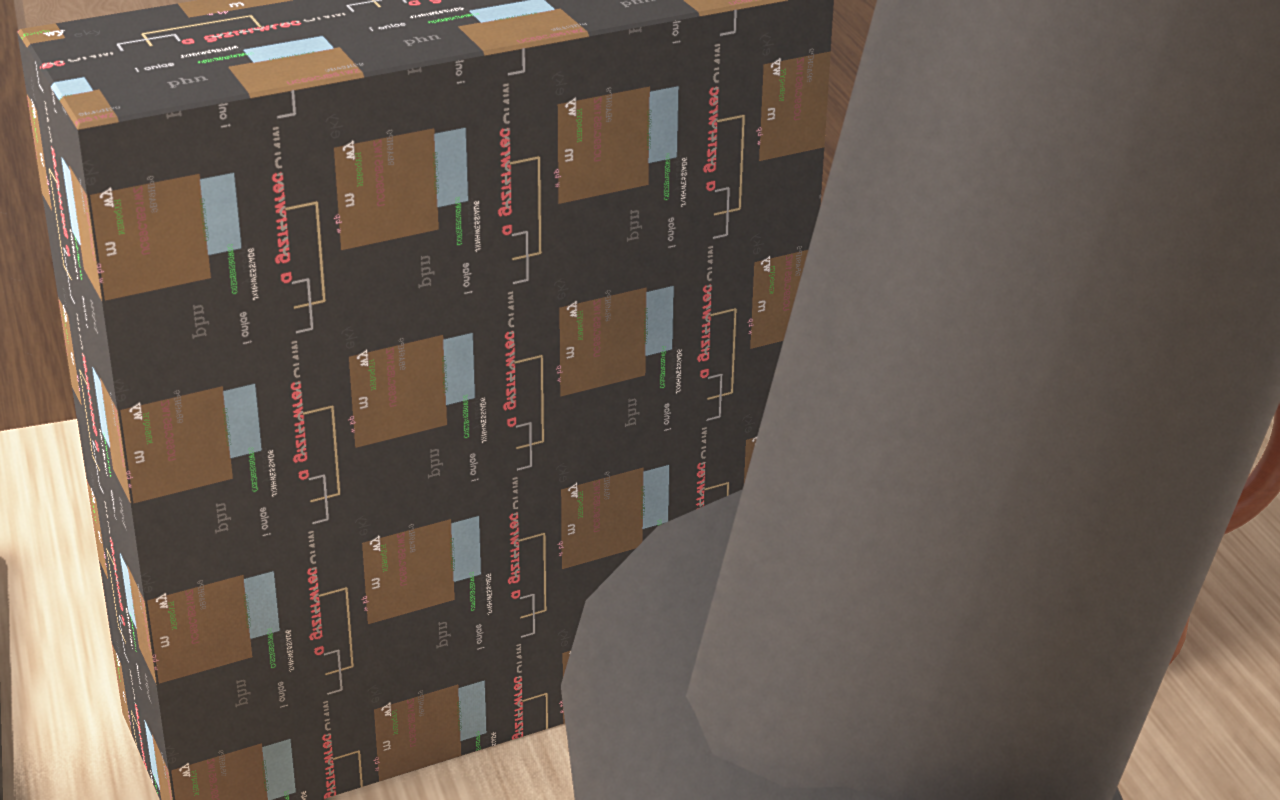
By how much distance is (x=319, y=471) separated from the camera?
509mm

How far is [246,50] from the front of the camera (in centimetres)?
47.1

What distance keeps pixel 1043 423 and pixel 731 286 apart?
0.743 ft

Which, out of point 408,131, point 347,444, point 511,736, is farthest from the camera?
point 511,736

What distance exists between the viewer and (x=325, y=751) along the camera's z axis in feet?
1.817

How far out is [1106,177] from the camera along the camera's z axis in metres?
0.295

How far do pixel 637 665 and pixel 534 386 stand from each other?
12.7cm

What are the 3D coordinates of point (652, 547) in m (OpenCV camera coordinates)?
(0.003, 0.030, 0.432)

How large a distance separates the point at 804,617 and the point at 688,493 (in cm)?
21.5

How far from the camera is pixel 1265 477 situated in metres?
0.629

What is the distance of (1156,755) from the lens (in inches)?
22.88

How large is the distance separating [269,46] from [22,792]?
218 millimetres

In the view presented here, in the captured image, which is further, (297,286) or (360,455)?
(360,455)

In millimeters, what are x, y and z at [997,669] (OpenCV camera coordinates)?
(57, 43, 340)

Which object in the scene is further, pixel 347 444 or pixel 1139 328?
pixel 347 444

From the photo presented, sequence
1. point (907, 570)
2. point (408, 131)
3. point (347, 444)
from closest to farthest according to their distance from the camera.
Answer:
point (907, 570)
point (408, 131)
point (347, 444)

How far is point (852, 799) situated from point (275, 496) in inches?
7.83

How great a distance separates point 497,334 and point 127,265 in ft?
0.306

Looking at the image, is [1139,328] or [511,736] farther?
[511,736]

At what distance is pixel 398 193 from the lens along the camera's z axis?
1.576 feet

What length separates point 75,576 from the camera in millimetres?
642

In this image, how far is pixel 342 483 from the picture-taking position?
1.685 ft

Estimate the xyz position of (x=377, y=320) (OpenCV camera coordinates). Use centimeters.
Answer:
(-6.0, -1.8, 49.5)
